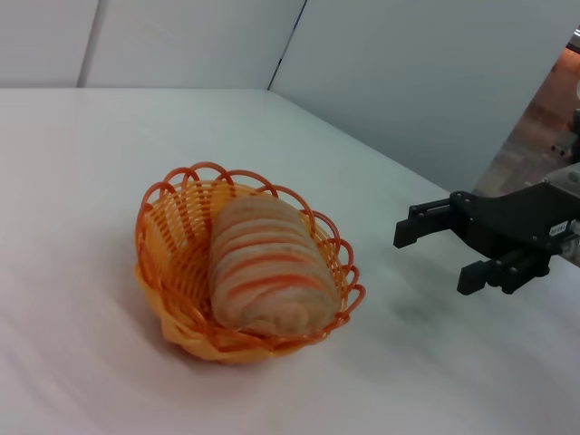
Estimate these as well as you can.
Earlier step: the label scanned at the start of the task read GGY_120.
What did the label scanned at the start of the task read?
GGY_120
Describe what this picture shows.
An orange woven basket holding a bread-like item with reddish stripes sits on a white surface, with a black robot gripper to the right.
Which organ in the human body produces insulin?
The pancreas
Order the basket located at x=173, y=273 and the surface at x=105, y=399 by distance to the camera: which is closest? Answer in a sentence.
The closer one is the surface at x=105, y=399.
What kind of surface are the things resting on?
A smooth white surface
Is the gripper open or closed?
Open
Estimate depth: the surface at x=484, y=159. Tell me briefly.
83.5 centimeters.
